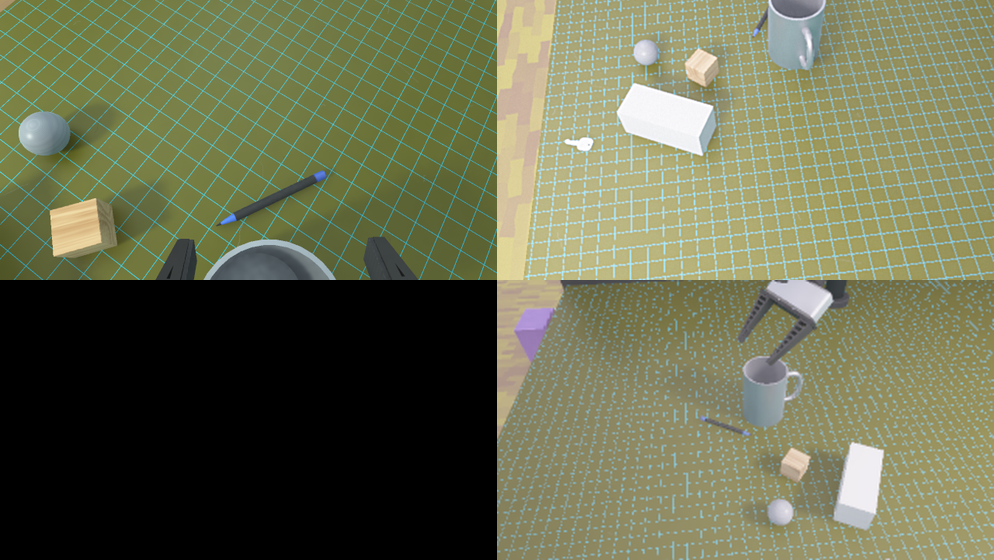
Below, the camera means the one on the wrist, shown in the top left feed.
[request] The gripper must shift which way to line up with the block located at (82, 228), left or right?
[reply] Left, that's it.
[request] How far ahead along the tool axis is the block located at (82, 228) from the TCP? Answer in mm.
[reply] 94 millimeters.
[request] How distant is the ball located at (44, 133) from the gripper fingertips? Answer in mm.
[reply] The fingertips are 245 millimeters from the ball located at (44, 133).
